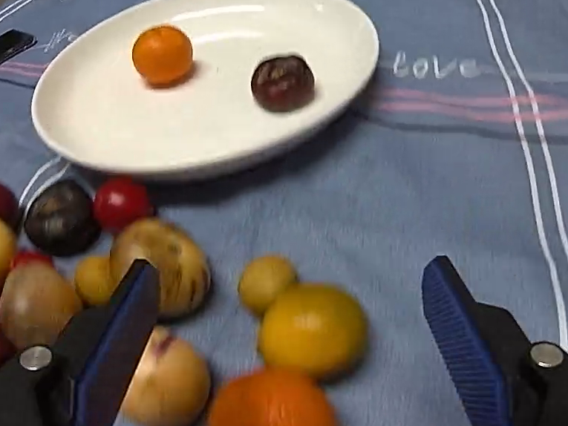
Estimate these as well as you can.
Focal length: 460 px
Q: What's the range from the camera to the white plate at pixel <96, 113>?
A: About 31.6 cm.
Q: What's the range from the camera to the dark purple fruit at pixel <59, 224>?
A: About 21.6 cm.
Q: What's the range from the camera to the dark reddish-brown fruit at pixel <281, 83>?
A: About 28.8 cm.
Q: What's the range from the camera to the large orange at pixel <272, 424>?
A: About 12.1 cm.
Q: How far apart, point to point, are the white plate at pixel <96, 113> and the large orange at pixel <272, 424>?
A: About 26.4 cm.
